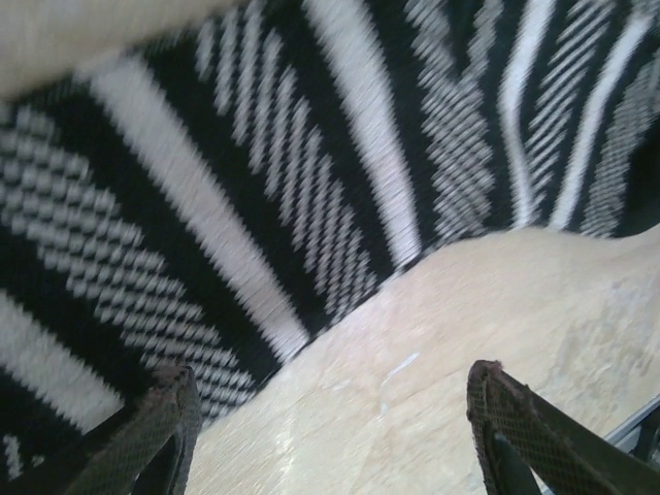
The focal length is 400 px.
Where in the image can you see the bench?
(443, 341)

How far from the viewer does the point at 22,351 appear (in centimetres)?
8.1

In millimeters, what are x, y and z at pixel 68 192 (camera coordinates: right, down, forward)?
(-48, -10, 75)

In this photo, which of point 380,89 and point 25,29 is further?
point 380,89

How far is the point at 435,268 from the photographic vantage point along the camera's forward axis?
14.3cm

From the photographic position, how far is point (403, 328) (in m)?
0.14

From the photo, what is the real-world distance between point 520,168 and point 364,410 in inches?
3.93

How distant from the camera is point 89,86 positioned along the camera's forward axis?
0.07 m

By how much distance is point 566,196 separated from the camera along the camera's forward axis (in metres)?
0.15

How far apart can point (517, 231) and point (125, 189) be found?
0.469 feet

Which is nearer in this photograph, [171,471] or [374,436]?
[171,471]

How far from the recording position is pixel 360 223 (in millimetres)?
109

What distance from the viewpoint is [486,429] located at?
8.8 cm

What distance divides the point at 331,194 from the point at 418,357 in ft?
0.27

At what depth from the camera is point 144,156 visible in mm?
79

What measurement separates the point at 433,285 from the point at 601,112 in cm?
9.1

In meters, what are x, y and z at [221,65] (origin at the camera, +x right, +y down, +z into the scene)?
(-0.021, -0.036, 0.081)

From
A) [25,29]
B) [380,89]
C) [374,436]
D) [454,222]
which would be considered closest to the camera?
[25,29]

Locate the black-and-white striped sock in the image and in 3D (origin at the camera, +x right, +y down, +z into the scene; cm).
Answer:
(259, 155), at (-1.5, -2.0, 9.0)
